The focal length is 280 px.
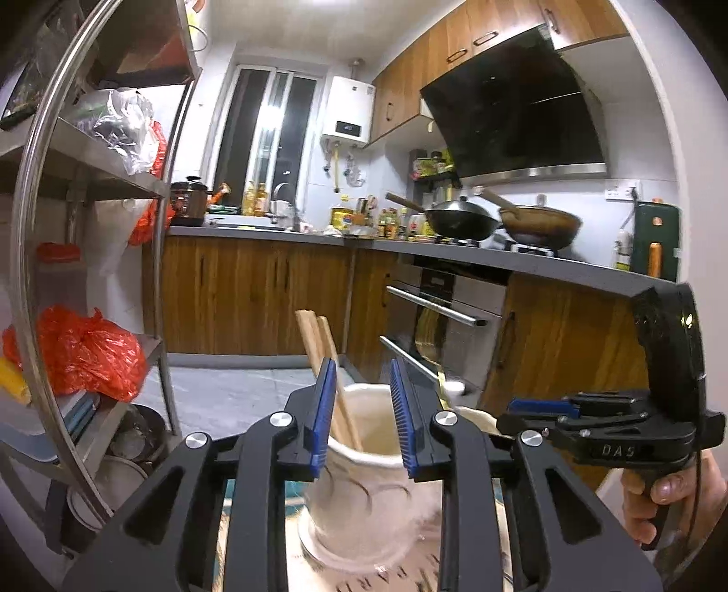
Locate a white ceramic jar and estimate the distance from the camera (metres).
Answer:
(364, 492), 0.127 metres

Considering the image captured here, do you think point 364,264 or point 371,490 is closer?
point 371,490

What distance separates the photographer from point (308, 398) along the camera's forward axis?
0.094 meters

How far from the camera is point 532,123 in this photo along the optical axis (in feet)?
2.761

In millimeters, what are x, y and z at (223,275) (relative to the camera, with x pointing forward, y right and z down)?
(1343, -719, -120)

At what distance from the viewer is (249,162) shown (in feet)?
6.067

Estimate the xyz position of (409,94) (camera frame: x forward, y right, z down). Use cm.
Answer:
(134.0, 29.1, -122.2)

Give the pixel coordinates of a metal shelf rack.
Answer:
[111, 157]

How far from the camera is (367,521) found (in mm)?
126

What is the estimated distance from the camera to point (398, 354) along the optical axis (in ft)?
3.316

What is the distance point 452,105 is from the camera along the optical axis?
3.662ft

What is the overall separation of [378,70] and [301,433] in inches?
99.11

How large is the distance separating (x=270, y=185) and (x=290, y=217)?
37.4 cm

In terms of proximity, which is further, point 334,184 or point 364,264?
point 334,184

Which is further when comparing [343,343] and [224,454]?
[343,343]

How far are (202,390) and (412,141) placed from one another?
6.457ft

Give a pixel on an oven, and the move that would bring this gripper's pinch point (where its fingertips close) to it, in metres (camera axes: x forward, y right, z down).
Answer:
(437, 328), offset (0.753, 0.249, 0.062)

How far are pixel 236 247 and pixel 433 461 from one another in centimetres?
147.1

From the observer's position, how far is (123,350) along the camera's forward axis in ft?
1.348

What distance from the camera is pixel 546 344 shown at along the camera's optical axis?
20.15 inches
